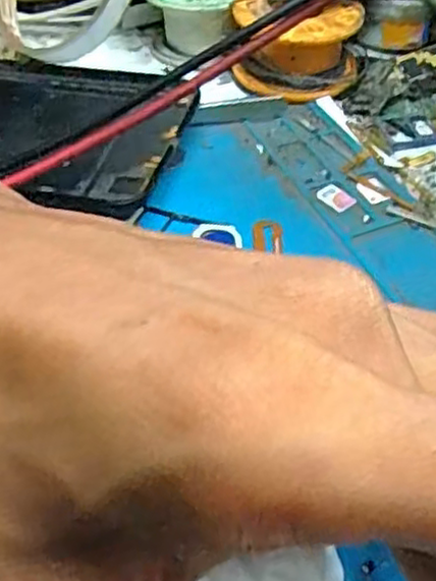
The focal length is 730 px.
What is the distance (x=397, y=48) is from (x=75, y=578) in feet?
0.90

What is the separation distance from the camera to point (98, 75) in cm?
28.5

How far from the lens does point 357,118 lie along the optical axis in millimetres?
284

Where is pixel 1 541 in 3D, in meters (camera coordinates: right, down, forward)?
(-0.029, 0.033, 0.108)

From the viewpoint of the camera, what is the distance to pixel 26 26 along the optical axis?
34.6 centimetres

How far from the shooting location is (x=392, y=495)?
3.15 inches

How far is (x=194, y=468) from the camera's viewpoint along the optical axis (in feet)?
0.28

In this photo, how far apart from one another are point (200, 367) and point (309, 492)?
0.061ft

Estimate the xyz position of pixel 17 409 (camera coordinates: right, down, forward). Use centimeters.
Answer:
(-2.7, 1.6, 10.5)

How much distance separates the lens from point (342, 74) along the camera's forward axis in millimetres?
298

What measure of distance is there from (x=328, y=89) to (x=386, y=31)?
4.5 cm

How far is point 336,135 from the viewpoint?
0.905 feet

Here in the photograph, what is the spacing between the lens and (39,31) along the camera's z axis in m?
0.35

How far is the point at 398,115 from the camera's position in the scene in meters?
0.28

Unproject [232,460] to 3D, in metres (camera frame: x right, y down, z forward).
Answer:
(0.002, 0.018, 0.083)
